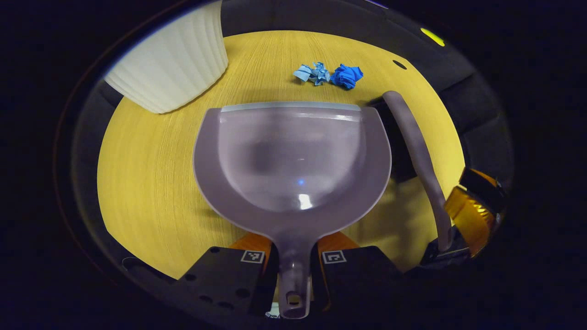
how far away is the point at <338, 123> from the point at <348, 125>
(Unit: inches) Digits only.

0.5

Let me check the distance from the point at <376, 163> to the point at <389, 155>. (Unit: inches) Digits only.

0.7

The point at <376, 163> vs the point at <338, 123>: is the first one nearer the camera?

Yes

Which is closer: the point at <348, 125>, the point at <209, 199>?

point at <209, 199>

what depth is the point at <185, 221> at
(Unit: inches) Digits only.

6.0

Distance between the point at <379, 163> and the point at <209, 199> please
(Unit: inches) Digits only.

6.9

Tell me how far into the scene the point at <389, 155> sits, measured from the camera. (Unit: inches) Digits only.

5.1

